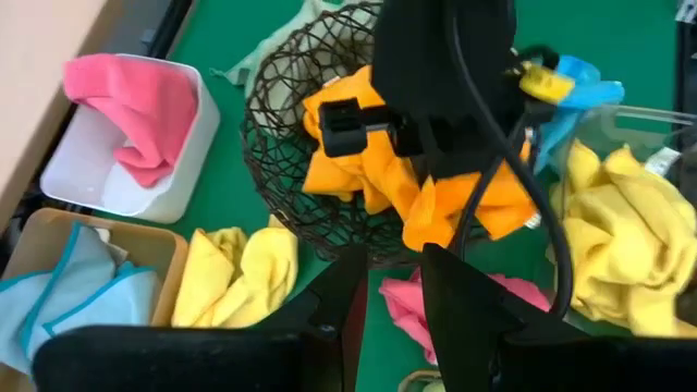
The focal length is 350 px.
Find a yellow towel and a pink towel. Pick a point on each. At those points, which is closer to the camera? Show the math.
Yellow towel: pixel (627, 213), depth ≈ 34.5 cm
Pink towel: pixel (134, 88), depth ≈ 39.6 cm
Compare the depths: 34.5 < 39.6
Closer to the camera: yellow towel
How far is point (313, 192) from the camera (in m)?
0.42
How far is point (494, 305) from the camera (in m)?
0.07
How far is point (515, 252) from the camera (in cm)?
42.9
